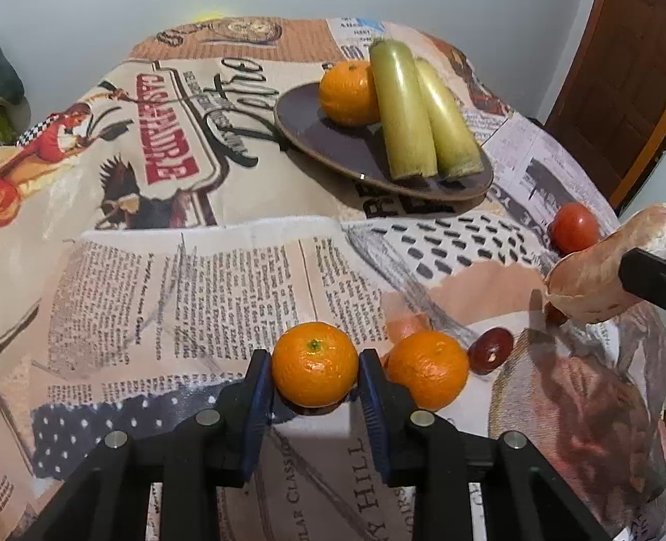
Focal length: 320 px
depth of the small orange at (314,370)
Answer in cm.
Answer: 11.4
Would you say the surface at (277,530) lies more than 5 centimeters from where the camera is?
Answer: Yes.
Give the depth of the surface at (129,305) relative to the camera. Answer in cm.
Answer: 13.6
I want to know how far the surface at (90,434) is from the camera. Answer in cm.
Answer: 10.1
